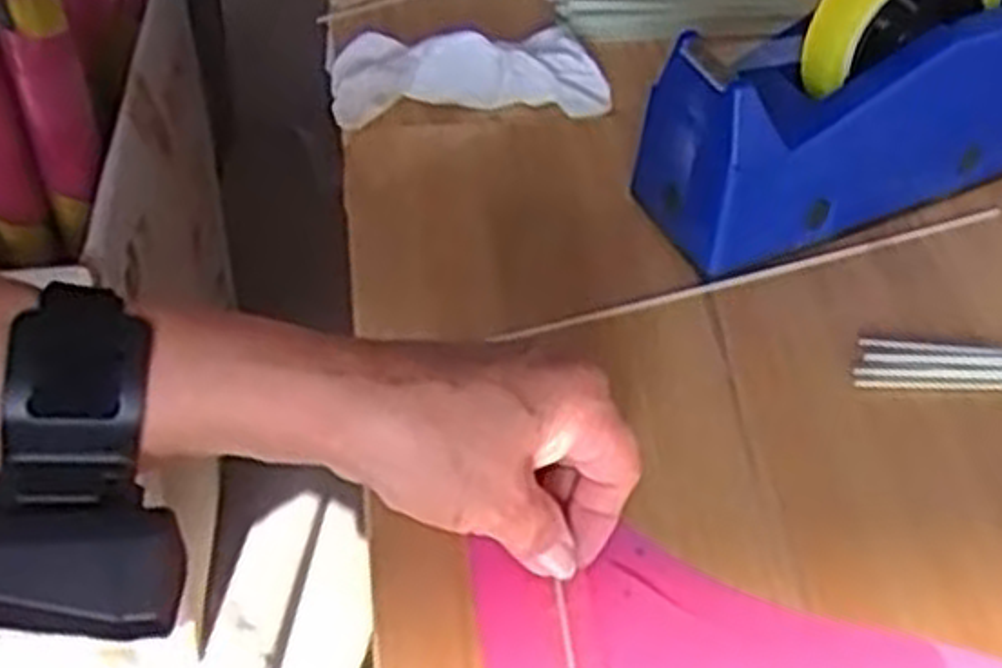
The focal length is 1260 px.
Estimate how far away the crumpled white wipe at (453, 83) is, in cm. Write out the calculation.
Edges: (329, 83), (599, 67)
Physical span ≈ 13.6 cm
Span in the image = √((599 - 329)² + (83 - 67)²) = 270 px
Depth = focal length · physical span / span in the image = 1260 · 13.6 / 270 = 63.5 cm
